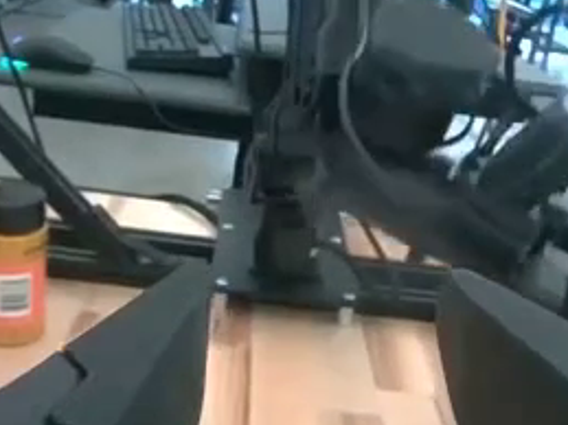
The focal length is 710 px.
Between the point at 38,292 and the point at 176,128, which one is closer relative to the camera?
the point at 38,292

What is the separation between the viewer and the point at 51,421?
6.1 cm

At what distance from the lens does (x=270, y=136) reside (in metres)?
0.563

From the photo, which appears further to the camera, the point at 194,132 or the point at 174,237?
the point at 194,132

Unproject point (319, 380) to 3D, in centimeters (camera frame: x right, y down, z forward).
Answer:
(2.5, 12.2, 53.1)

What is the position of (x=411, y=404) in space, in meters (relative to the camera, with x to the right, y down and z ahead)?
(0.091, 0.137, 0.521)

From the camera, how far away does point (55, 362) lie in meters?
0.074

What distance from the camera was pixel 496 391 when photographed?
0.085 meters

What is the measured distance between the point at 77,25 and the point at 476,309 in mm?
1215

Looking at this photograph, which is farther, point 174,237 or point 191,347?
point 174,237

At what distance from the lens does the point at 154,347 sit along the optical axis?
0.253 ft

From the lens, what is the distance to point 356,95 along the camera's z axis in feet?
1.236

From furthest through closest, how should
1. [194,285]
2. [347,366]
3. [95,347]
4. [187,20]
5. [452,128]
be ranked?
1. [187,20]
2. [347,366]
3. [452,128]
4. [194,285]
5. [95,347]

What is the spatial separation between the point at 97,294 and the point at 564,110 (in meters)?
0.393

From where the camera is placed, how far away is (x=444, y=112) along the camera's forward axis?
1.191ft

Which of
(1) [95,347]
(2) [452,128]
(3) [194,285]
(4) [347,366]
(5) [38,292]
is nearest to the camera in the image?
(1) [95,347]

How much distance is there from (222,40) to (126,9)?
302 millimetres

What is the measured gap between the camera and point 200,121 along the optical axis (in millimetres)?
941

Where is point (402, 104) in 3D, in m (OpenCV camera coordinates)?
(0.061, -0.056, 0.364)

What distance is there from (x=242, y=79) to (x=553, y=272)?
693mm

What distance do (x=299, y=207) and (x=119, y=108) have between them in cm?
43.3

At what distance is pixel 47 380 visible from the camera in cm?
6.9

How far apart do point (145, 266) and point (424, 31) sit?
0.332 m
